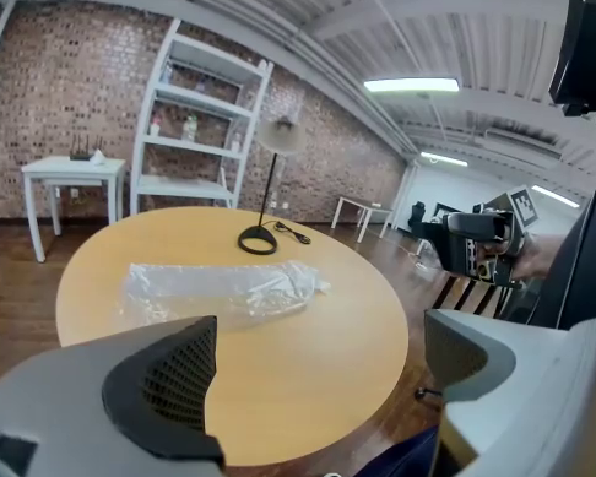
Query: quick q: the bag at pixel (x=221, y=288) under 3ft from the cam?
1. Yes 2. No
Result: 1
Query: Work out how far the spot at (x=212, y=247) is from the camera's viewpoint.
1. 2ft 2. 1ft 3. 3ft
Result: 1
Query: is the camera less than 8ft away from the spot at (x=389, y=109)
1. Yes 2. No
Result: 2
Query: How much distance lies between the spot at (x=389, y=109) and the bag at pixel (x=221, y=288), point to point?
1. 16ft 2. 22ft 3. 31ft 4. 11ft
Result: 1
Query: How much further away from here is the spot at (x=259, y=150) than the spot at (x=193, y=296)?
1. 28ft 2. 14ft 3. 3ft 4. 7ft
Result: 4
